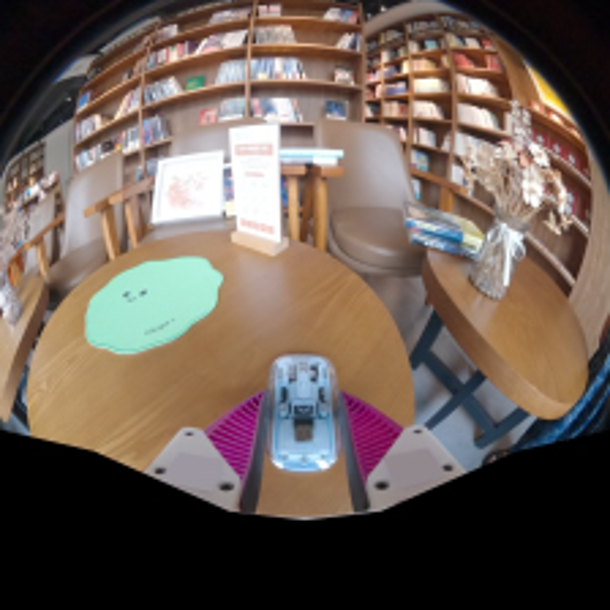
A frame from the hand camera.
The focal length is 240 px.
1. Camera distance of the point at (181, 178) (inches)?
30.1 in, roughly.
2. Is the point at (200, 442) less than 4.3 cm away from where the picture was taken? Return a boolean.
False
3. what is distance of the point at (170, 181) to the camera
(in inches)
It's 29.7 in away.
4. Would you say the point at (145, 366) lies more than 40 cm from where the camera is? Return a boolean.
False
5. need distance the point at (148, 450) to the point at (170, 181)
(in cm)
Around 96.8 cm, point to point.
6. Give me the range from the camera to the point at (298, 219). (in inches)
Looks like 29.6 in.
